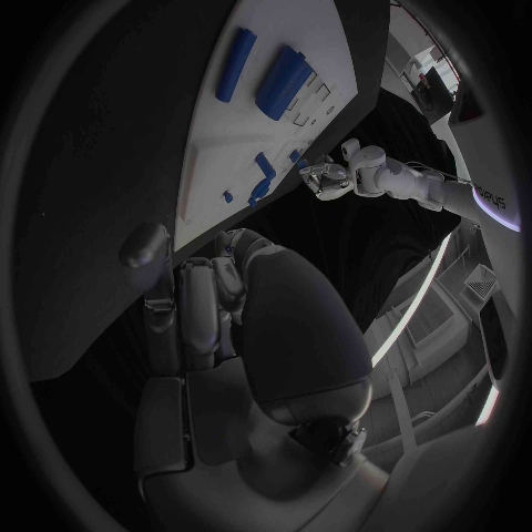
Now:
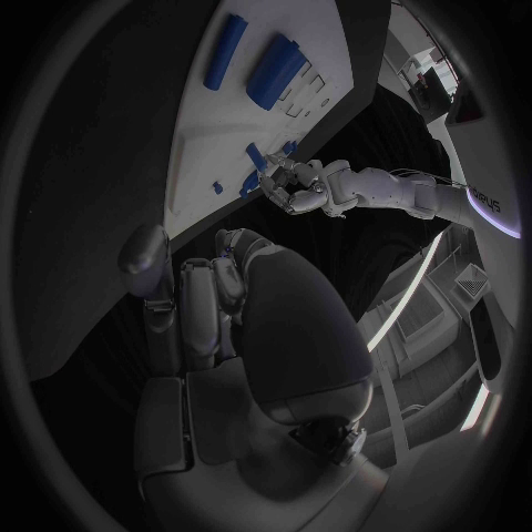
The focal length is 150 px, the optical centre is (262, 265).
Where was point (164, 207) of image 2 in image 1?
[176, 216]
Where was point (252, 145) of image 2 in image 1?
[261, 155]
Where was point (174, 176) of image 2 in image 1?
[187, 185]
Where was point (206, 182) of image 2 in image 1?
[217, 191]
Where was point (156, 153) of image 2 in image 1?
[170, 163]
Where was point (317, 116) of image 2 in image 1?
[323, 124]
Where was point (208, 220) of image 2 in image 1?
[218, 228]
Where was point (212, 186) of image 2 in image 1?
[222, 195]
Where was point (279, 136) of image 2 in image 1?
[287, 145]
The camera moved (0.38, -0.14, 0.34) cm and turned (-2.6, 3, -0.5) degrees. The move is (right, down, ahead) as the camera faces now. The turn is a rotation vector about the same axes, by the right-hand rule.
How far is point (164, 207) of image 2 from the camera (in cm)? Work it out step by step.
Match in image 1: (176, 216)
Lens distortion: too large to triangulate
Estimated depth ≈ 17.8 cm
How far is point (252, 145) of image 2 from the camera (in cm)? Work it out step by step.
Match in image 1: (261, 155)
Lens distortion: too large to triangulate
Estimated depth ≈ 19.3 cm
